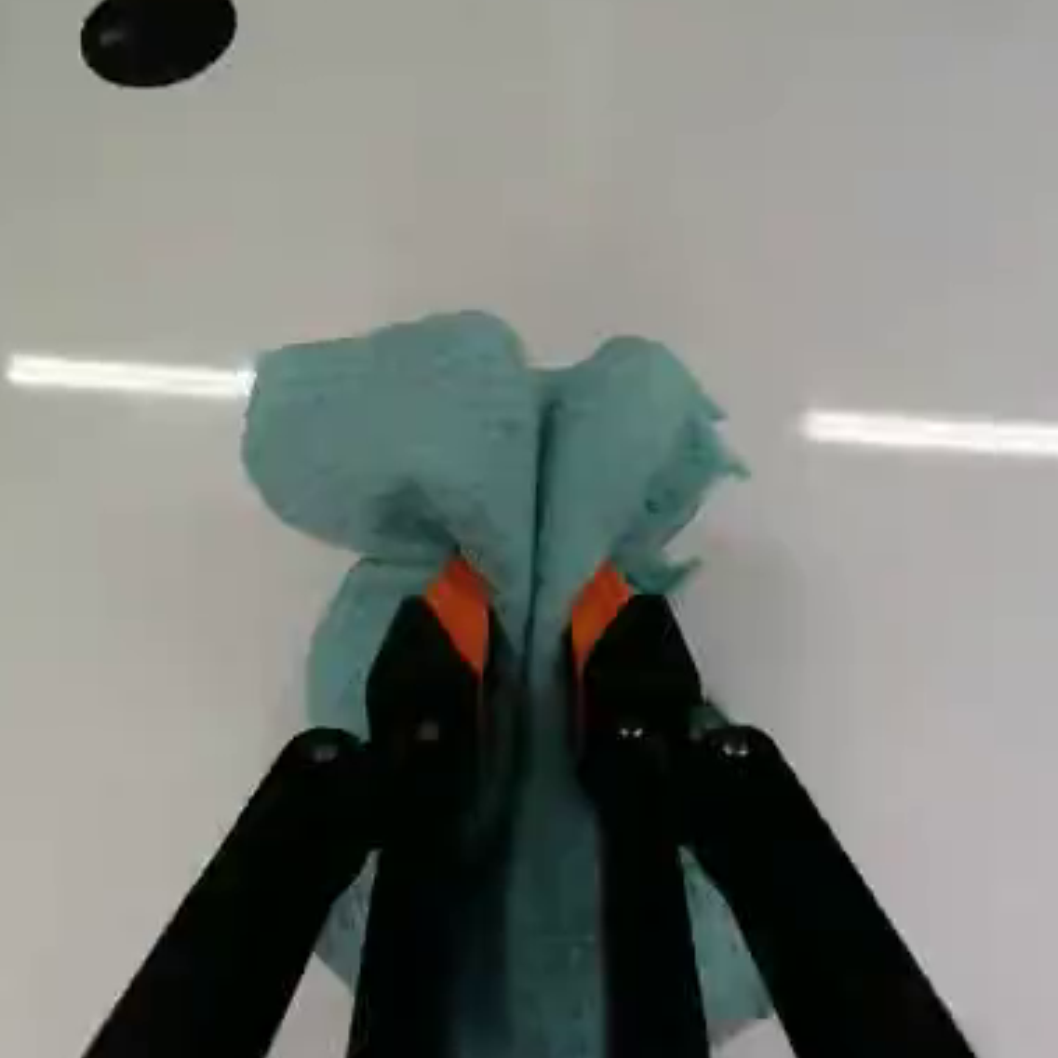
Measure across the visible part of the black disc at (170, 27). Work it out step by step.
Actual size ≈ 8.6 cm
Opposite edges: (84, 56), (232, 7)
Size in the image = √((232 - 84)² + (56 - 7)²) = 156 px
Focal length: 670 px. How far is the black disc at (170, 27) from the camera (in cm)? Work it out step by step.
Distance = focal length · actual size / size in the image = 670 · 8.6 / 156 = 36.9 cm
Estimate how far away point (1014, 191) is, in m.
0.350
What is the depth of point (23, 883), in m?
0.229
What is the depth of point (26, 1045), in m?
0.213
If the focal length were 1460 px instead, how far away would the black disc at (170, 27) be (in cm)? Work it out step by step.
Distance = focal length · actual size / size in the image = 1460 · 8.6 / 156 = 80.5 cm
